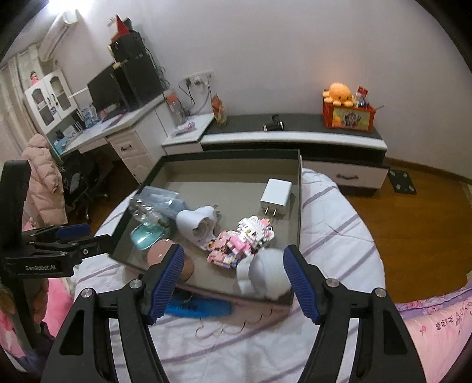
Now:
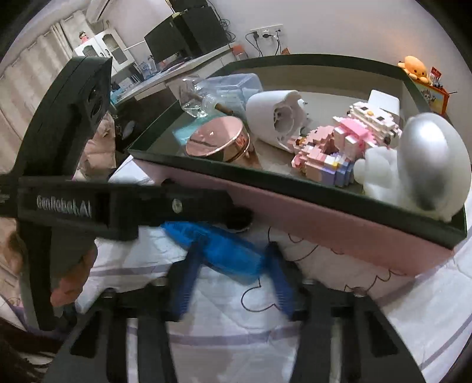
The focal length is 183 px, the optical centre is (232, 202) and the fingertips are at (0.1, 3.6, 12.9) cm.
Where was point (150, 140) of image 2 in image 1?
[114, 243]
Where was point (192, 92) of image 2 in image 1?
[139, 206]
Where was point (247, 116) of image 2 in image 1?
[177, 226]
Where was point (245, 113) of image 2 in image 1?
[176, 222]
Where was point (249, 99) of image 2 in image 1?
[177, 215]
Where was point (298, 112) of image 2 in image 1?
[210, 222]
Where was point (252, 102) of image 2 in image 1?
[179, 218]
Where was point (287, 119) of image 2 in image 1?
[203, 227]
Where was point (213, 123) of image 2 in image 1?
[156, 244]
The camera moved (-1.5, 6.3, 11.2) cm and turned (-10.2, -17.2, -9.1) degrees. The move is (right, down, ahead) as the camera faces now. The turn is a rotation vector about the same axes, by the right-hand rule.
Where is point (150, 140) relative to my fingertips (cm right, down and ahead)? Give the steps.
Same point in image 1: (114, 243)
Lens distortion: too large to triangulate
Depth ≈ 19.1 cm
Right of the camera ≈ -9.7 cm
Down from the camera ≈ -7.3 cm
From the fingertips = (right, down, depth) - fingertips = (-9.7, -7.3, 19.1) - (0.1, 3.6, 12.9) = (-9.8, -10.9, 6.2) cm
Between the fingers? no
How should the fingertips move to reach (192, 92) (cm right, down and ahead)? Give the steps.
Same point in image 1: (139, 206)
Lens distortion: too large to triangulate
Depth ≈ 17.3 cm
Right of the camera ≈ -4.5 cm
Down from the camera ≈ -12.3 cm
From the fingertips = (right, down, depth) - fingertips = (-4.5, -12.3, 17.3) - (0.1, 3.6, 12.9) = (-4.6, -15.9, 4.4) cm
Between the fingers? no
